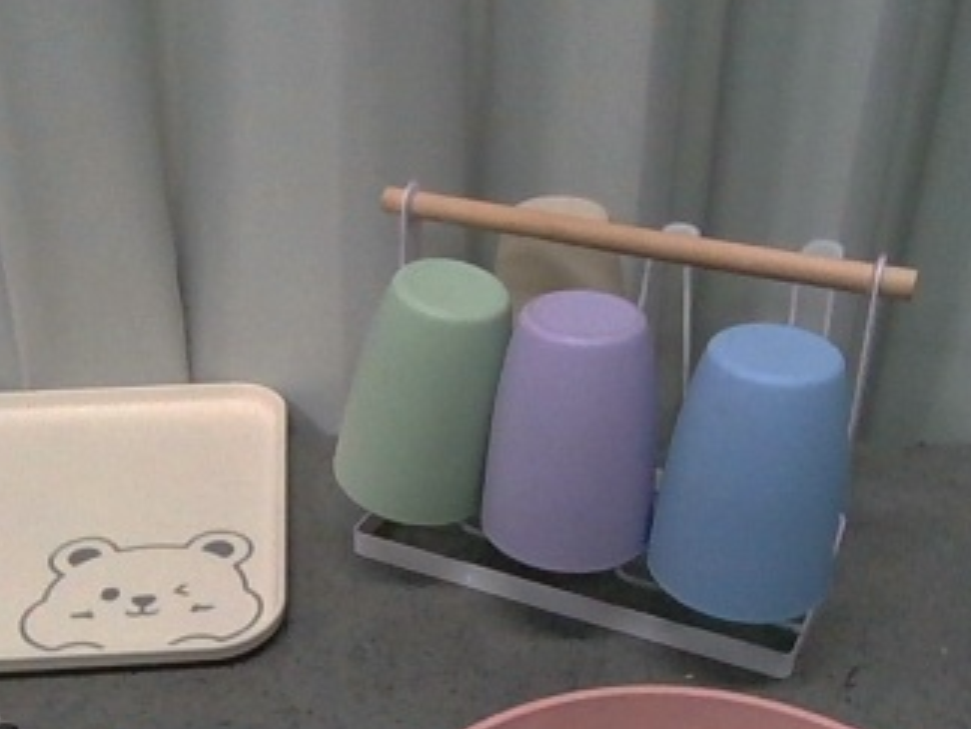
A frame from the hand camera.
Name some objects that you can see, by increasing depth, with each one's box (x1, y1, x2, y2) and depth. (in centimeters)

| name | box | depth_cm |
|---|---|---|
| pastel plastic cup | [647, 324, 851, 624] | 47.3 |
| pastel plastic cup | [483, 288, 659, 573] | 50.8 |
| pastel plastic cup | [333, 258, 509, 525] | 53.4 |
| cup drying rack | [354, 183, 917, 678] | 57.5 |
| pastel plastic cup | [494, 195, 623, 315] | 60.1 |

